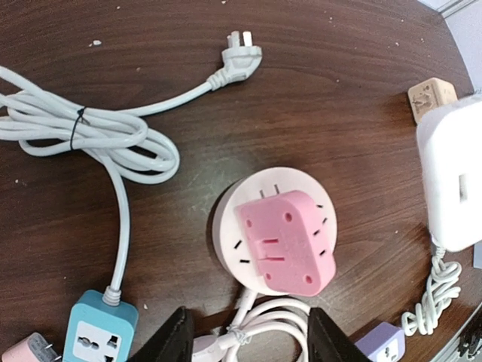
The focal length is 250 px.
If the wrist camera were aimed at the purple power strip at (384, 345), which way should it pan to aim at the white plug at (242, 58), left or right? left
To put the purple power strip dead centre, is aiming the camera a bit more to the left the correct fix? no
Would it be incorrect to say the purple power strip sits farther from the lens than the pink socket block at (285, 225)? no
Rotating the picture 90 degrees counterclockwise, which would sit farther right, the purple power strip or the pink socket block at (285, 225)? the purple power strip
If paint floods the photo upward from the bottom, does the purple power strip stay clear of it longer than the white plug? no
